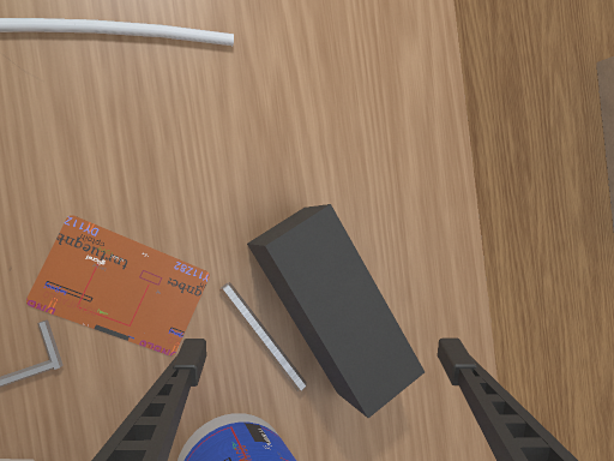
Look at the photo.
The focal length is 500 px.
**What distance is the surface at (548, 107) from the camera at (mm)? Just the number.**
1539

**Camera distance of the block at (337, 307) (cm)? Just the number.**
28.0

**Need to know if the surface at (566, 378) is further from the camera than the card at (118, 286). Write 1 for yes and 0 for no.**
1

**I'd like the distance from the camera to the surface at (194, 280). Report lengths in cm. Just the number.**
29.9

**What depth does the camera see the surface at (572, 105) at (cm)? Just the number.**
157.0

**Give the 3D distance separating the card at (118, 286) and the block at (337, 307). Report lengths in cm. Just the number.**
12.6

